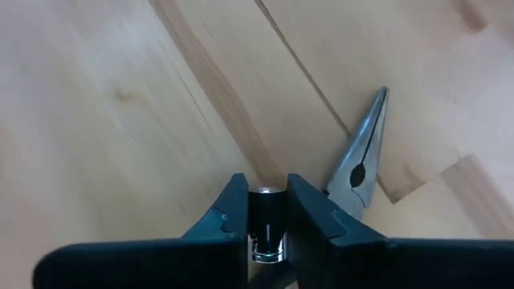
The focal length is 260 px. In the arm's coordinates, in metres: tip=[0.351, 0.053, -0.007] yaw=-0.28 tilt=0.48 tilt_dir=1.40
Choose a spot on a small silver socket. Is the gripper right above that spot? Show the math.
Small silver socket: at (266, 214)
Going straight down, the gripper lands at: (281, 187)
Offset right in the picture ≈ -0.005 m
Offset up in the picture ≈ -0.010 m
Picture right, in the arm's axes = (cos(yaw), sin(yaw)) = (cos(-0.28), sin(-0.28)) = (0.961, -0.276)
Picture up, in the arm's axes = (-sin(yaw), cos(yaw)) = (0.276, 0.961)
Move = offset right × picture right + offset up × picture up = -0.005 × (0.961, -0.276) + (-0.010) × (0.276, 0.961) = (-0.008, -0.008) m
New position = tip + move = (0.351, 0.053) + (-0.008, -0.008) = (0.343, 0.045) m
Length of the move = √((-0.008)² + (-0.008)²) = 0.011 m
Lined up (within 0.02 m)? 0.011 < 0.02, so yes
